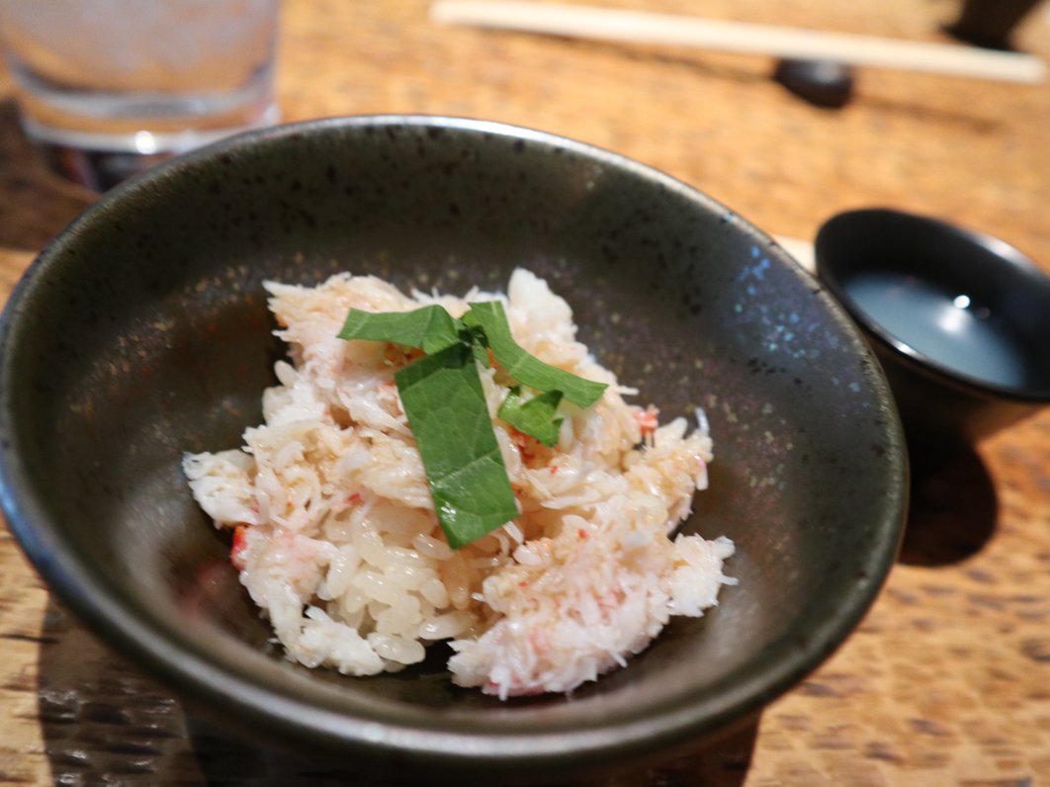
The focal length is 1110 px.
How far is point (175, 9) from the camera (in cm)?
20.4
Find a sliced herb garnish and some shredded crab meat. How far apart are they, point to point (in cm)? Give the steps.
Sliced herb garnish: at (465, 406), depth ~ 14.6 cm
Shredded crab meat: at (390, 538), depth ~ 14.4 cm
Offset in the image plane ~ 2.0 cm
Depth offset = 14.6 - 14.4 = 0.2 cm
Straight-line distance = sqrt(offset in the image plane**2 + depth offset**2) = sqrt(2.0**2 + 0.2**2) = 2.0 cm
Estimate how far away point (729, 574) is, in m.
0.14
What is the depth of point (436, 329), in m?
0.15
